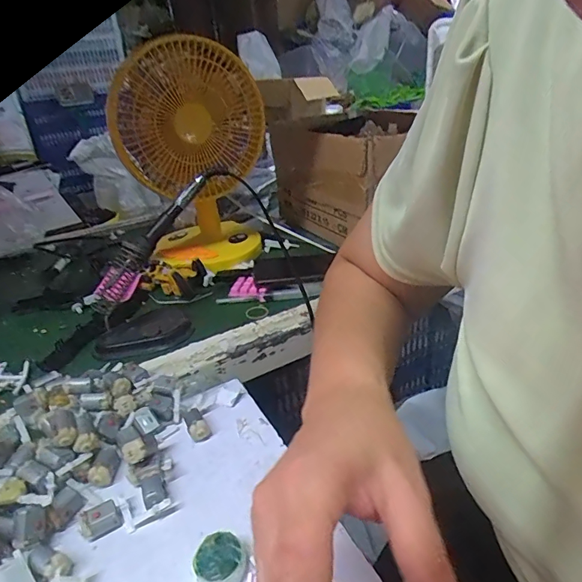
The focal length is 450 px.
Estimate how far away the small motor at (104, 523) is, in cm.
33.2
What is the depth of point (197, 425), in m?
0.399
